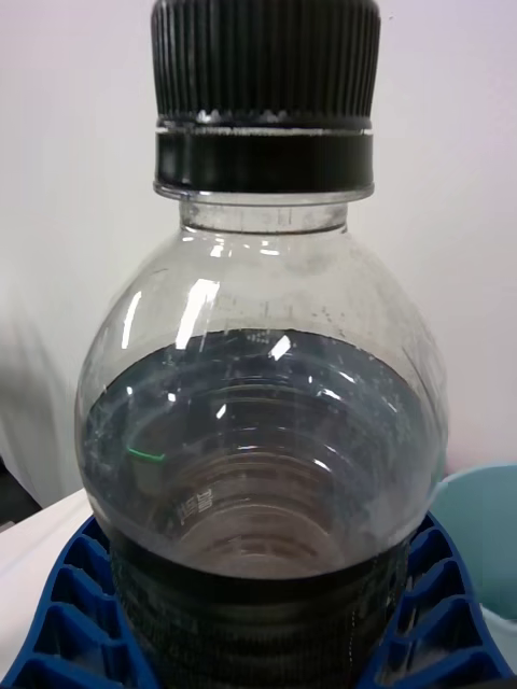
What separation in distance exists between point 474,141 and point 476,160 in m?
0.013

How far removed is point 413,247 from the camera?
0.359m

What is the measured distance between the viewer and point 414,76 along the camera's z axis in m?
0.317

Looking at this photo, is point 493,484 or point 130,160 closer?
point 493,484

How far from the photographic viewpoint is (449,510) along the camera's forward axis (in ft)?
1.029

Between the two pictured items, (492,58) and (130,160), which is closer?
(492,58)

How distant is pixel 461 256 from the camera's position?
0.333 metres

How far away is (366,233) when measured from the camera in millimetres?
386

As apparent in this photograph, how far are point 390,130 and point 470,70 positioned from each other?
6.6 cm

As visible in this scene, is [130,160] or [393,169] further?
[130,160]

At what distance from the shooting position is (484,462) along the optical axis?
1.209ft

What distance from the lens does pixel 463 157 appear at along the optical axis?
0.311 metres

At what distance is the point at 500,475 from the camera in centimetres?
32.1

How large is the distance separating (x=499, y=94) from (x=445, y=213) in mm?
83

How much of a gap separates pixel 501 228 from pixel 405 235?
75mm

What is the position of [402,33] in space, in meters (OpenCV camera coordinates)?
(0.111, -0.235, 0.313)

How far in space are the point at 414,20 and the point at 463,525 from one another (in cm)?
37.7

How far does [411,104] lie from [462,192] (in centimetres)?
7.9

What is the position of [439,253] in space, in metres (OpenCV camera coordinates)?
(0.152, -0.077, 0.344)

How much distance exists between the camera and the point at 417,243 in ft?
1.165

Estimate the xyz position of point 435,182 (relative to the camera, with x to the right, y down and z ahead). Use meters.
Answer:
(0.143, -0.130, 0.330)
